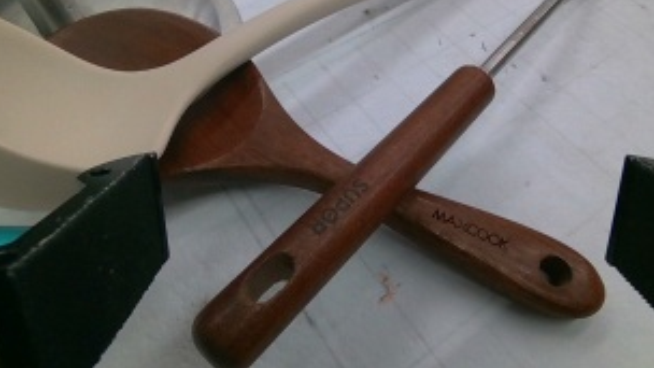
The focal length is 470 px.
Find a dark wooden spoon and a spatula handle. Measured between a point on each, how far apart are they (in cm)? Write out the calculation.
Dark wooden spoon: at (239, 140), depth ≈ 16.1 cm
Spatula handle: at (239, 323), depth ≈ 11.8 cm
Gap across the image ≈ 4.8 cm
Depth gap = 16.1 - 11.8 = 4.3 cm
Distance = sqrt(gap across the image^2 + depth gap^2) = sqrt(4.8^2 + 4.3^2) = 6.4 cm
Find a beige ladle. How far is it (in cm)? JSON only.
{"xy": [9, 115], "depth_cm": 14.1}
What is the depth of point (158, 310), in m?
0.15
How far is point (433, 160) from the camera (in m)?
0.16
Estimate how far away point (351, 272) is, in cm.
15.9
